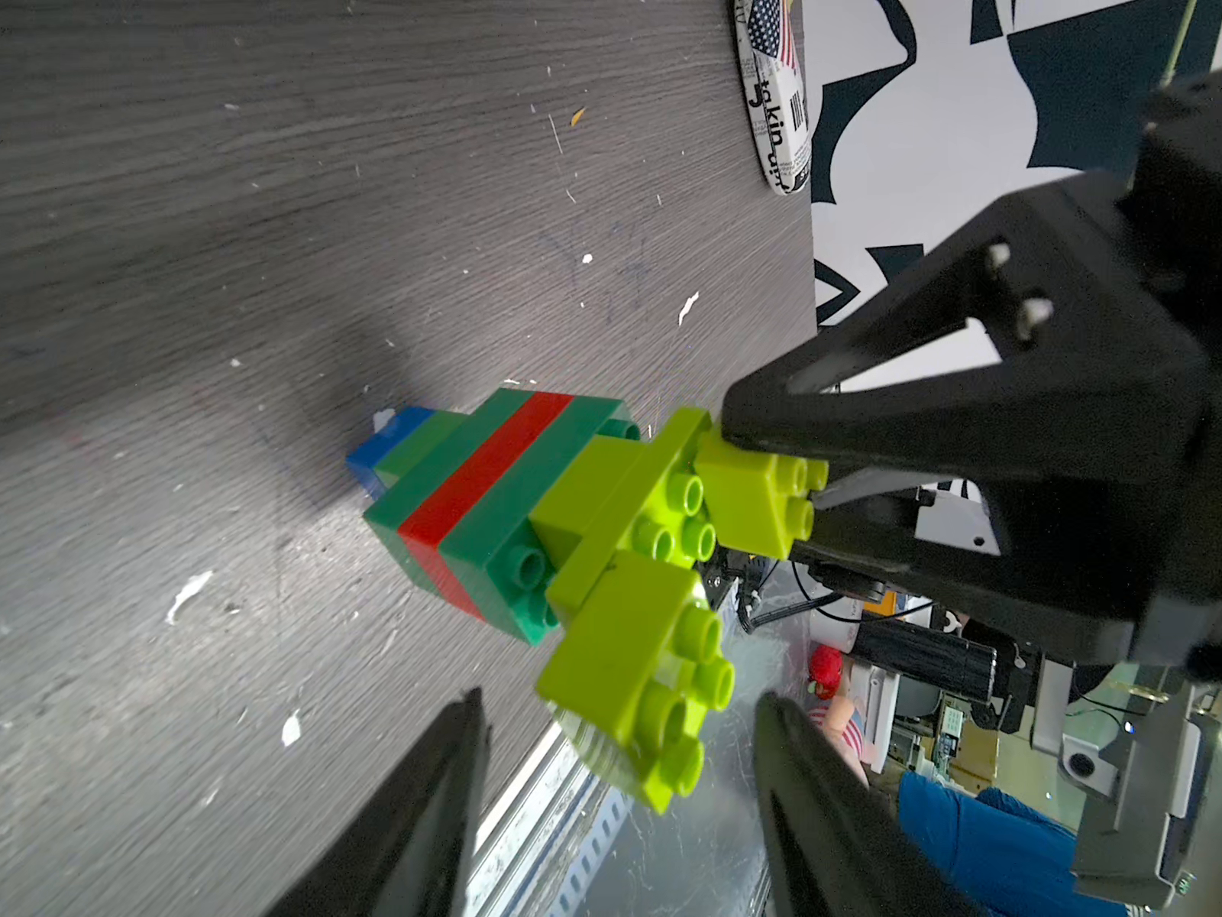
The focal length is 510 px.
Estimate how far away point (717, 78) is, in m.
0.36
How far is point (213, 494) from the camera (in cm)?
15.3
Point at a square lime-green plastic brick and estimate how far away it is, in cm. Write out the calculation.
Pixel: (635, 676)
Edge pixels: (568, 630), (708, 710)
Size in pixels = √((708 − 568)² + (710 − 630)²) = 161 px
Real size ≈ 3.0 cm
Distance from the camera = focal length × real size ÷ size in pixels = 510 × 3.0 ÷ 161 = 9.5 cm
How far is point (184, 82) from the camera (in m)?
0.14
